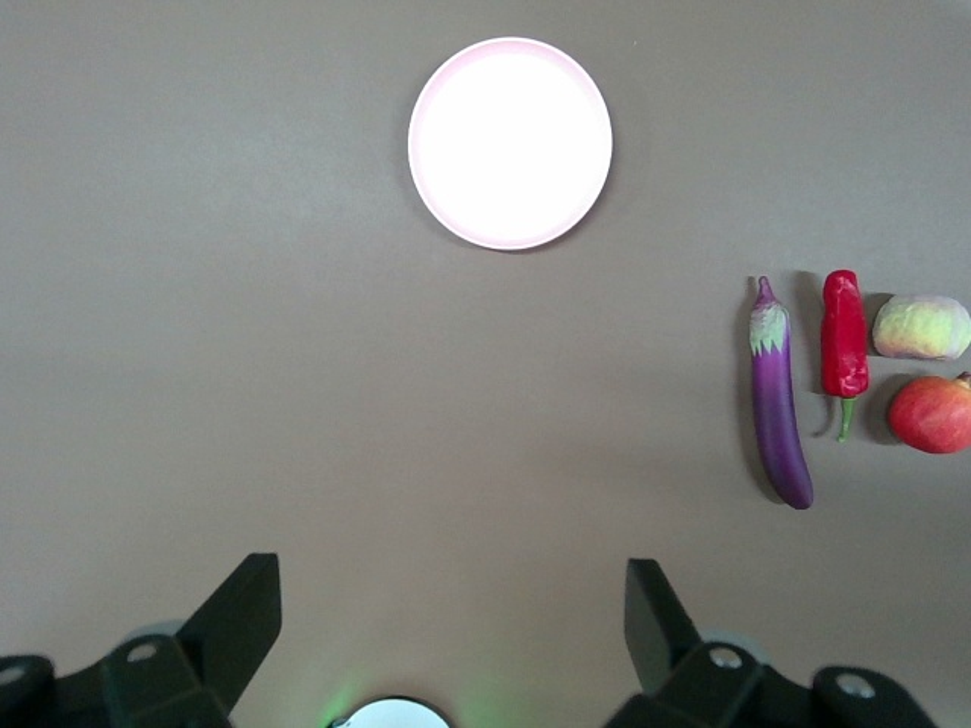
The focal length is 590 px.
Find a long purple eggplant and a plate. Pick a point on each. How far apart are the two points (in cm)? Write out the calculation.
Long purple eggplant: pixel (777, 433), depth ≈ 60.5 cm
Plate: pixel (510, 137), depth ≈ 58.4 cm
Difference across the image ≈ 40.6 cm
Depth difference = 60.5 − 58.4 = 2.1 cm
Distance = √(difference across the image² + depth difference²) = √(40.6² + 2.1²) = 40.7 cm
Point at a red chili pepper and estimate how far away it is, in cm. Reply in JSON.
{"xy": [844, 319], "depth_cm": 57.9}
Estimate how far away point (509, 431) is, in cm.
64.5
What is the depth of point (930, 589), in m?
0.656
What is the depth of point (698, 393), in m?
0.632
